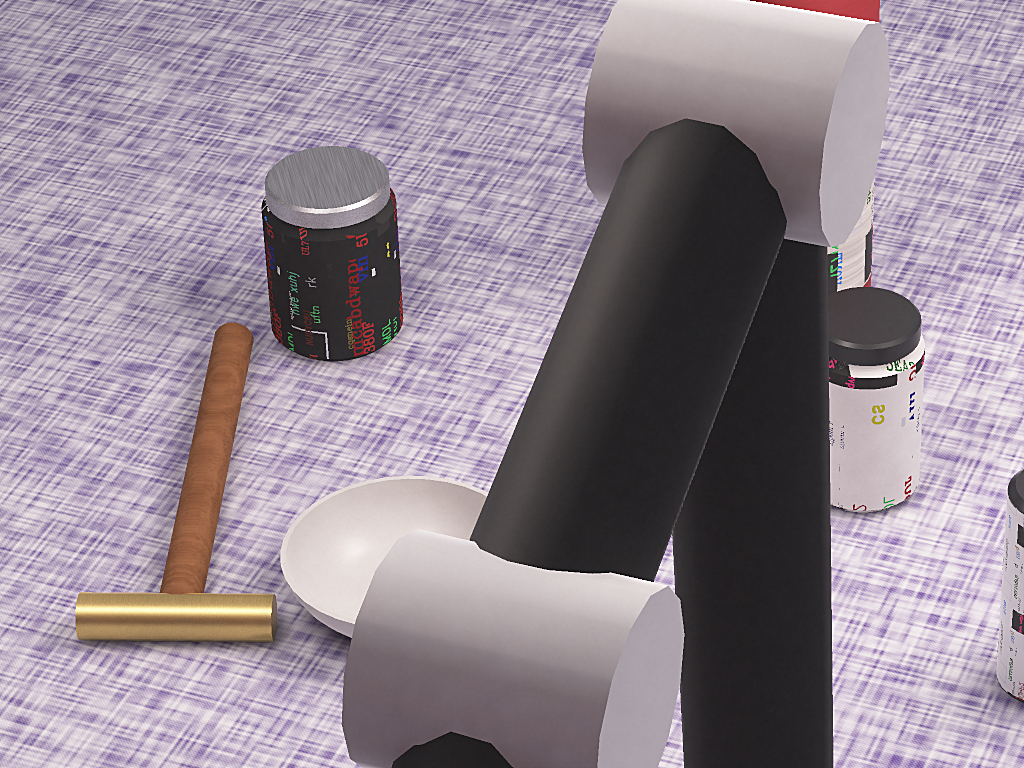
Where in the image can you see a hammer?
(193, 533)

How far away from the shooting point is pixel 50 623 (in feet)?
6.625

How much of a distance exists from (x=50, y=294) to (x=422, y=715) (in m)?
1.242

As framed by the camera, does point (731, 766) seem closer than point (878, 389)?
Yes

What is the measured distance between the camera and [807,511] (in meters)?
1.316

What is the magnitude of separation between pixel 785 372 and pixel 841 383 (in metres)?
0.763

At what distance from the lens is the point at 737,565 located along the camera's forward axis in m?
1.323

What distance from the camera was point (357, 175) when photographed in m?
2.186

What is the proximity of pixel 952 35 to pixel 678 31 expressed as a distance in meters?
1.358

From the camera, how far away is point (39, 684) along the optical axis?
1976 mm

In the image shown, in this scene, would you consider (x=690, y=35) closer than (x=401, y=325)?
Yes

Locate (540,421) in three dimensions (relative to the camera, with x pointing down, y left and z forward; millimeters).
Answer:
(12, -9, 1141)

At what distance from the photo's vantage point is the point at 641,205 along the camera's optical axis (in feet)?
3.862

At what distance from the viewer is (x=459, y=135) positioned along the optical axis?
2438mm

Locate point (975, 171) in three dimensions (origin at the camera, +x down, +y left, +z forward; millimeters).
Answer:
(-142, -310, 2379)

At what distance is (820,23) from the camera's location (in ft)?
3.930

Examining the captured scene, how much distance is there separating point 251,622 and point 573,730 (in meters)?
0.924

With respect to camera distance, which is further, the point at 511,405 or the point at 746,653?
the point at 511,405
